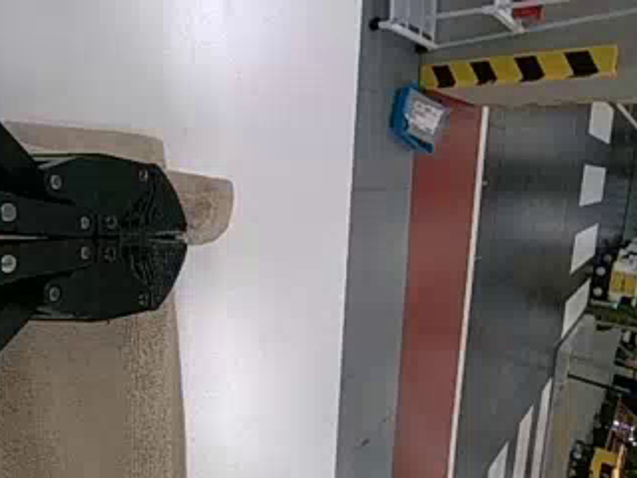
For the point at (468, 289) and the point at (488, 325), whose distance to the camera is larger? the point at (488, 325)
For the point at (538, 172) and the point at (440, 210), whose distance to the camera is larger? the point at (538, 172)
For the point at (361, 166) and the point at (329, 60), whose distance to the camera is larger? the point at (361, 166)
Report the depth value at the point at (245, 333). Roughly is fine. roughly 0.3 m
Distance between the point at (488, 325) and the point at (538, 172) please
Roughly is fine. roughly 1.6 m
